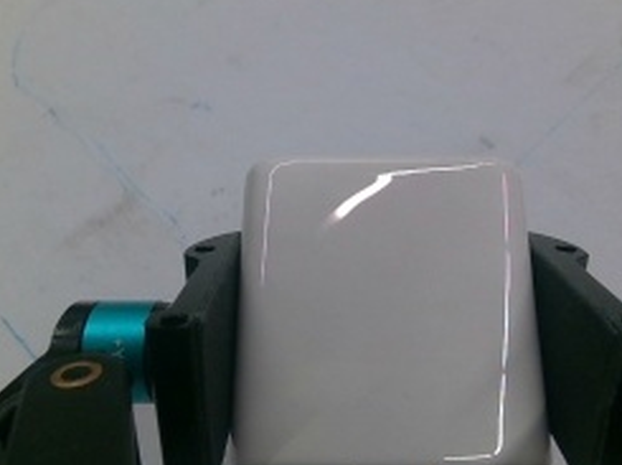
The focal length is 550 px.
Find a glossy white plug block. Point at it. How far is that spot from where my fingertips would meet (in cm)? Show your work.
Where the fingertips would meet: at (377, 305), depth ≈ 11.4 cm
Glossy white plug block: at (392, 382), depth ≈ 8.8 cm
Forward = object depth − fingertip depth = 8.8 − 11.4 = -2.6 cm
Right of the fingertips ≈ 0.0 cm
Down from the fingertips ≈ 1.1 cm
Distance = √(forward² + right² + down²) = √((-2.6)² + 0.0² + 1.1²) = 2.8 cm
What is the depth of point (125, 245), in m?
0.168
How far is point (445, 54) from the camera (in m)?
0.189
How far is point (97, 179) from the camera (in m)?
0.177
